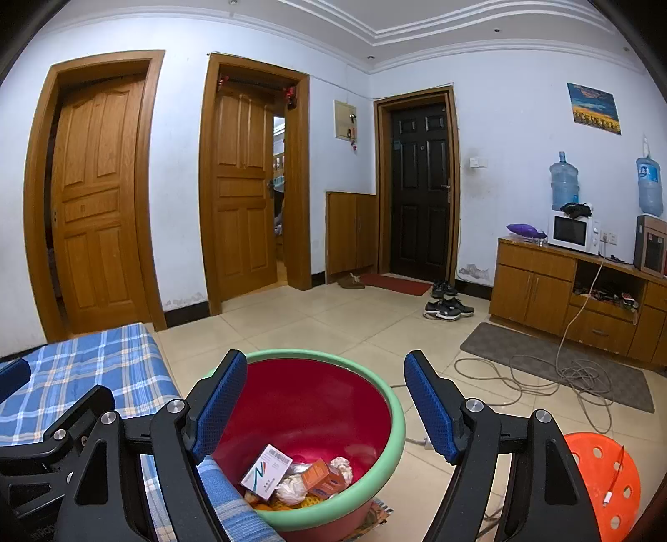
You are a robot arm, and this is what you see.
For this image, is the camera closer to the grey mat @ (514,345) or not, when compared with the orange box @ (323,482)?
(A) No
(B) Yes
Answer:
A
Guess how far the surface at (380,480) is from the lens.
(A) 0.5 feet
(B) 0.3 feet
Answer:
A
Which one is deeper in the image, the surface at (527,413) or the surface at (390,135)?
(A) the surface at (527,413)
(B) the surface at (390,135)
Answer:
B
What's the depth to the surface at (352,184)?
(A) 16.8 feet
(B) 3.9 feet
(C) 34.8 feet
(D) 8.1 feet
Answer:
D
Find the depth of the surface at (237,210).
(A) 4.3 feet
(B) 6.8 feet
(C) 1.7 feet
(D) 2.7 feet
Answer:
B
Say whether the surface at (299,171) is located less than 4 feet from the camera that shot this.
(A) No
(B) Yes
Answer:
A
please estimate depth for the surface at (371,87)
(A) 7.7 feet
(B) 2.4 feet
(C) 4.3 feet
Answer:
A
